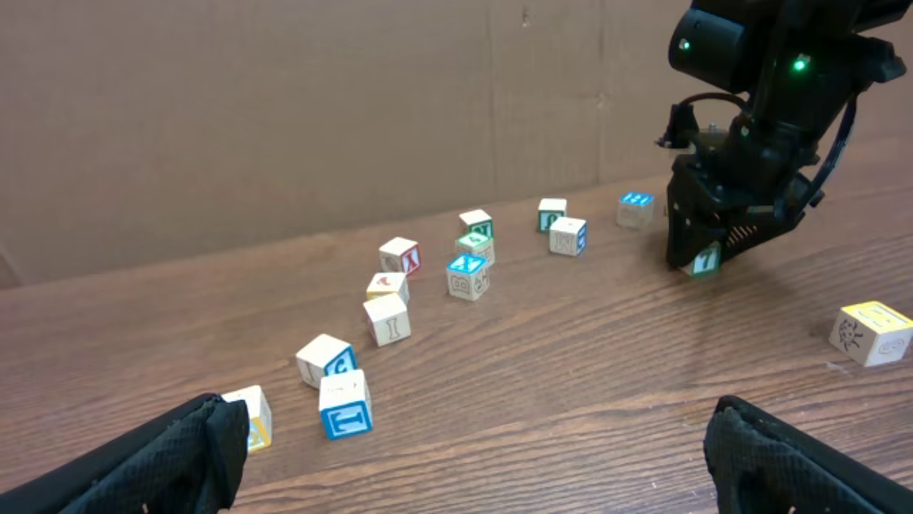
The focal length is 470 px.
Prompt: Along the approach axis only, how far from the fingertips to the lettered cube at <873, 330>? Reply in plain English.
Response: That'd be 0.184 m.

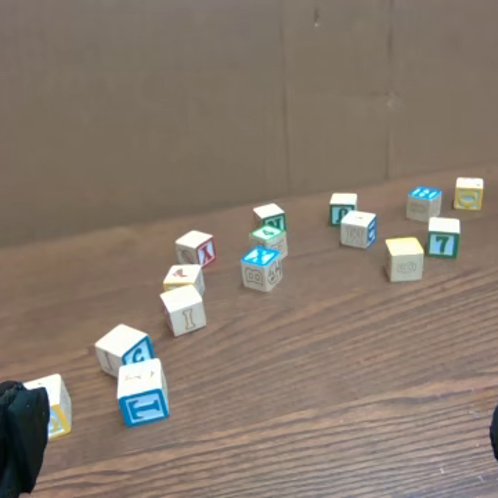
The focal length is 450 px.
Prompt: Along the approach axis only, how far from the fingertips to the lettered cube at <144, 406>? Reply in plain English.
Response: That'd be 0.156 m.

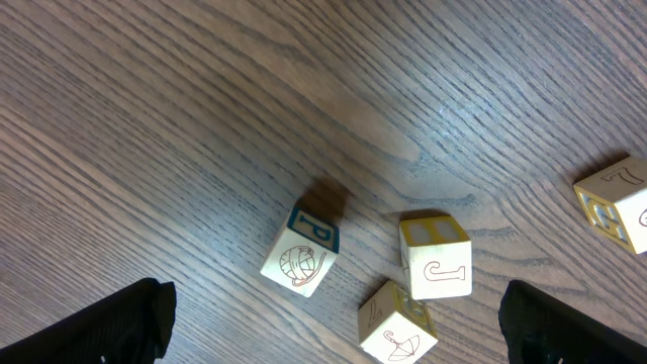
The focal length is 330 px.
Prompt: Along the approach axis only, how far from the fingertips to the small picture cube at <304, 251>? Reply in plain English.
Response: That'd be 0.059 m.

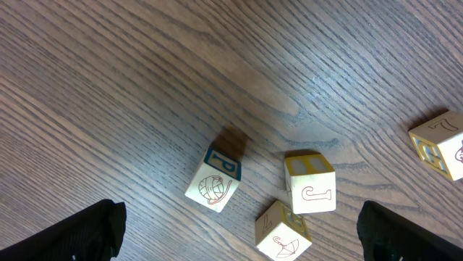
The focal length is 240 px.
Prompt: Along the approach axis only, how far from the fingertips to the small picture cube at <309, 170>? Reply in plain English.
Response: That'd be 0.062 m.

